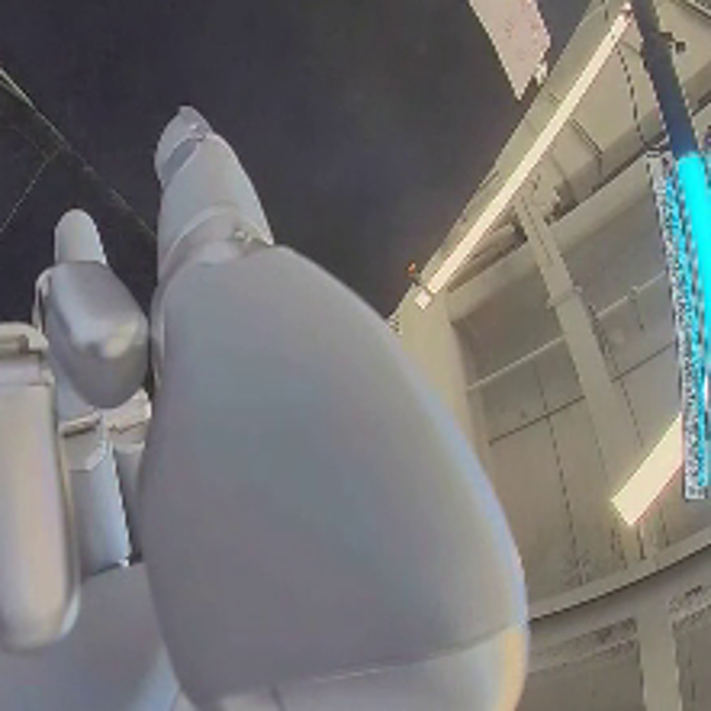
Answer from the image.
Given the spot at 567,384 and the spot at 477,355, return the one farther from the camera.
The spot at 477,355.
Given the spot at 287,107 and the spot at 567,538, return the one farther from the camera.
The spot at 567,538.
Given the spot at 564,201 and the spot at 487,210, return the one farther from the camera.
The spot at 564,201.
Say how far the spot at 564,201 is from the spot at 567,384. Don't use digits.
Three feet.
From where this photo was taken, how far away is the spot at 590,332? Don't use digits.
Eight feet.
